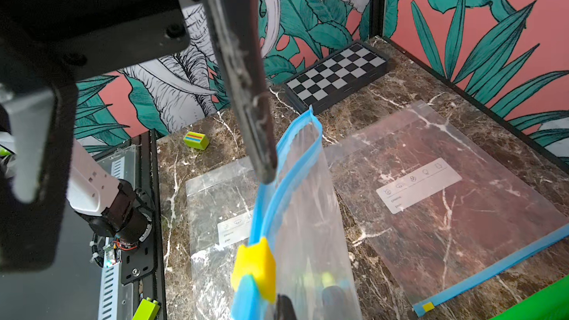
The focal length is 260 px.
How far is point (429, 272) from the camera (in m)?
0.40
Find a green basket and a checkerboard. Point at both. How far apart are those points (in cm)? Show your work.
Green basket: pixel (563, 302), depth ≈ 27.7 cm
Checkerboard: pixel (351, 68), depth ≈ 66.0 cm
Difference across the image ≈ 36.6 cm
Depth difference = 66.0 − 27.7 = 38.3 cm
Distance = √(difference across the image² + depth difference²) = √(36.6² + 38.3²) = 53.0 cm
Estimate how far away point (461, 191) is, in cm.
45.6
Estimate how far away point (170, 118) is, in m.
0.78
